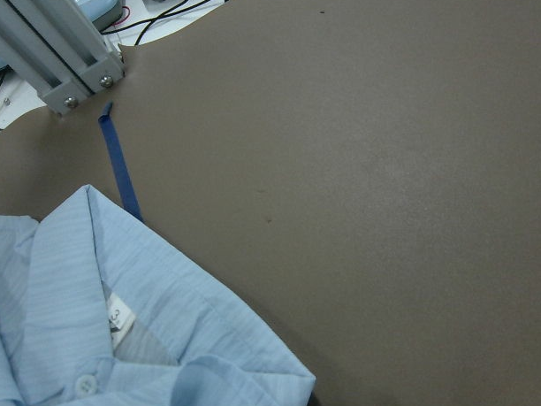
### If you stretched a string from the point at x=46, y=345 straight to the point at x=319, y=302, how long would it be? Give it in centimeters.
about 16.0 centimeters

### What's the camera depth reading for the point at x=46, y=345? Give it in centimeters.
about 23.6 centimeters

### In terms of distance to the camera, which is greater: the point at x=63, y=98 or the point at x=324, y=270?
the point at x=63, y=98

